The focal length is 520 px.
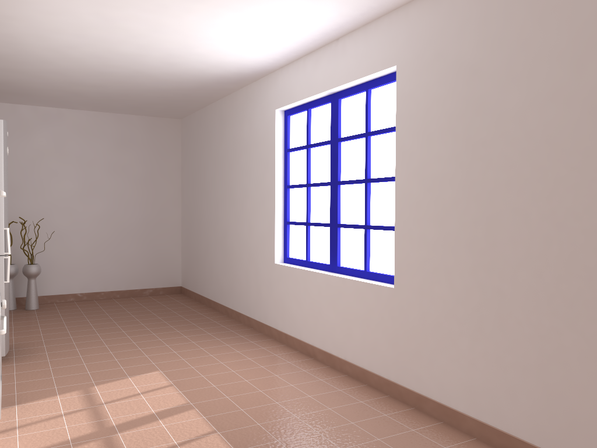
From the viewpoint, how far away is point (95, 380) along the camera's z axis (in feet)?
12.0

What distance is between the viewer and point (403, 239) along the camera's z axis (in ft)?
10.7

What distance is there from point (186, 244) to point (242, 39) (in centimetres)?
391

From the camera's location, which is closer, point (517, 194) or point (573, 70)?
point (573, 70)

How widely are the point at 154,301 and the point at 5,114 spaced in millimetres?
2944

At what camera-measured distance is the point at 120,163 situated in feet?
23.0

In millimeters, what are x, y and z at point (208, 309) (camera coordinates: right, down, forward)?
(-1091, 1035, 6263)

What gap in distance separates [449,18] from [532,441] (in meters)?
2.25

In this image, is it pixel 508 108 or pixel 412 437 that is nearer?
pixel 508 108

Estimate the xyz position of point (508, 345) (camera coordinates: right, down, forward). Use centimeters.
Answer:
(105, 61, 259)

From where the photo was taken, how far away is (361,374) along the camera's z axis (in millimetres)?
3655

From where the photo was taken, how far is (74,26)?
3.65 metres

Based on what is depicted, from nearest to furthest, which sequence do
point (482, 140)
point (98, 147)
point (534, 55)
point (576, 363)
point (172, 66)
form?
1. point (576, 363)
2. point (534, 55)
3. point (482, 140)
4. point (172, 66)
5. point (98, 147)

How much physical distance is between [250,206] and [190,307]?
6.02ft

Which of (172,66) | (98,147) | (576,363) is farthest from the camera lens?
(98,147)

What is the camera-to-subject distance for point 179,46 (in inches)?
161

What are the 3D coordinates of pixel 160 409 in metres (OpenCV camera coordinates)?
(-0.84, 1.12, 3.13)

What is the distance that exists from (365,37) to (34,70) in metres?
3.19

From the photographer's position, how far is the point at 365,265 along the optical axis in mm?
3774

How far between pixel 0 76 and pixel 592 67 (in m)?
5.08

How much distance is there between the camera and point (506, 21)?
2578mm

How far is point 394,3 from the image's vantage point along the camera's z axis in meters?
3.21

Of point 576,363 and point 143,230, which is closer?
point 576,363
